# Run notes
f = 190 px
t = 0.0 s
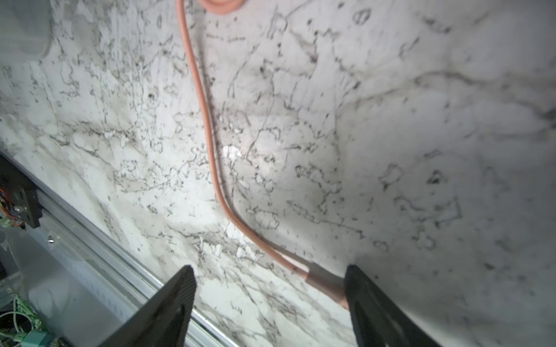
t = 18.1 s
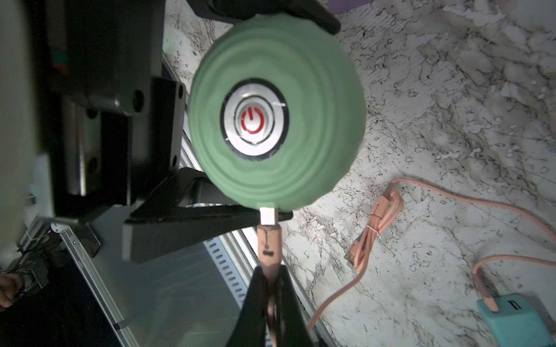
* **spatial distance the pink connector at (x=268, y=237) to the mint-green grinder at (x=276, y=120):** 4.7 cm
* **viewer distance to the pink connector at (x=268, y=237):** 8.5 cm
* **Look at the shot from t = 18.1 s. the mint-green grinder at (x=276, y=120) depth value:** 7.2 cm
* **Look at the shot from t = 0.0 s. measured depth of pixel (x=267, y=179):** 10.3 cm
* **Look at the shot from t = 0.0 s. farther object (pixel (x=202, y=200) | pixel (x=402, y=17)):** pixel (x=202, y=200)
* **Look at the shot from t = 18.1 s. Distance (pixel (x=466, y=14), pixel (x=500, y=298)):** 27.8 cm
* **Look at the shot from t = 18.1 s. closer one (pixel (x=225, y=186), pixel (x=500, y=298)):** pixel (x=225, y=186)
